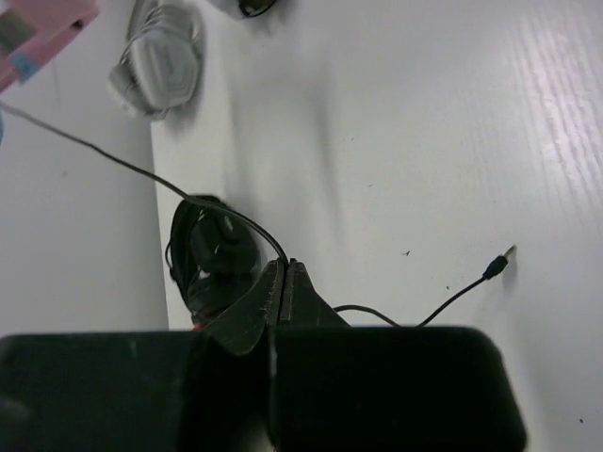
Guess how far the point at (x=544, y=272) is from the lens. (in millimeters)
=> Around 241 mm.
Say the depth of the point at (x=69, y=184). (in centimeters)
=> Around 65.3 cm.
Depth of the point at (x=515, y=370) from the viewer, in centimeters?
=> Around 25.3 cm.
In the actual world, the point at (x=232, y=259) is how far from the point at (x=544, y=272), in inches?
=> Around 11.8 in.
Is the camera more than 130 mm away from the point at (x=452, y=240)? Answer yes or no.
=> Yes.
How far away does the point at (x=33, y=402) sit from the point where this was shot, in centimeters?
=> Around 3.0 cm.
